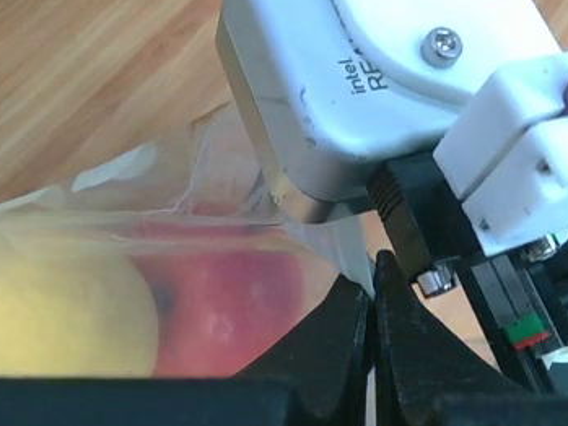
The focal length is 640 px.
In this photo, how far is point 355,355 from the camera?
88mm

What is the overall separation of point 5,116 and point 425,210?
0.971 ft

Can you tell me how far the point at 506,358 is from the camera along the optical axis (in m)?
0.122

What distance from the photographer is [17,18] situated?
334 mm

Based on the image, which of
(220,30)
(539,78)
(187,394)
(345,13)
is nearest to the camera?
(187,394)

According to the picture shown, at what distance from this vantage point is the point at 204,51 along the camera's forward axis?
353 millimetres

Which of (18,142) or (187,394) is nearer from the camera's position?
(187,394)

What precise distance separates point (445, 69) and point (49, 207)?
26.7cm

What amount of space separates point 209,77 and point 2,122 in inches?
4.06

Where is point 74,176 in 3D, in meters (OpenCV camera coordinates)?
(-0.101, -0.018, 0.327)

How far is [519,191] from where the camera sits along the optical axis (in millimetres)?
68

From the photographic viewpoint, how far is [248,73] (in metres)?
0.098

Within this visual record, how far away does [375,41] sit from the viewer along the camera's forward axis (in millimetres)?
83

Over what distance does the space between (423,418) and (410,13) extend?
0.202 ft

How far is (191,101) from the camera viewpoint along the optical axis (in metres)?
0.349

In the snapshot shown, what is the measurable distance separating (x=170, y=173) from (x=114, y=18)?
89mm

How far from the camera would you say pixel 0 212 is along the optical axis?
1.037 ft

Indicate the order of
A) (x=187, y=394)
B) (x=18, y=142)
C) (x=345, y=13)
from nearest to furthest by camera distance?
(x=187, y=394) → (x=345, y=13) → (x=18, y=142)

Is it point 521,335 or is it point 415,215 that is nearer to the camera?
point 415,215

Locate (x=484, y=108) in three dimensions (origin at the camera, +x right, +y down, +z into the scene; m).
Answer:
(0.023, -0.012, 0.069)

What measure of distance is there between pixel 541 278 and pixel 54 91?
27.7 cm

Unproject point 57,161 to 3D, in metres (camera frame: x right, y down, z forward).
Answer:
(-0.111, -0.026, 0.332)
